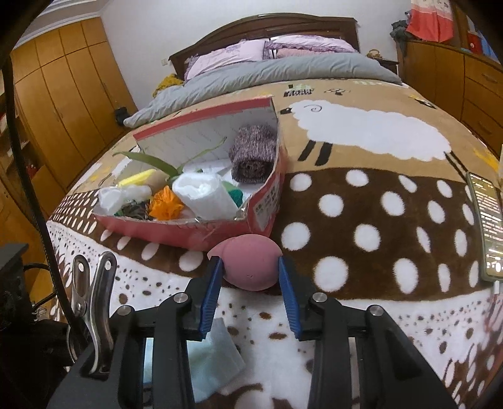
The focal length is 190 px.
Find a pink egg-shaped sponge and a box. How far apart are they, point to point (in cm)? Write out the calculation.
Pink egg-shaped sponge: at (250, 257), depth ≈ 11.8 cm
Box: at (175, 139), depth ≈ 29.3 cm
Gap in the image plane ≈ 19.6 cm
Depth gap = 29.3 - 11.8 = 17.5 cm
Straight-line distance = √(gap in the image plane² + depth gap²) = √(19.6² + 17.5²) = 26.3 cm
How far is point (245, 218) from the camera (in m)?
0.135
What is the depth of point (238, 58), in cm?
113.2
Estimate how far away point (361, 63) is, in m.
0.603
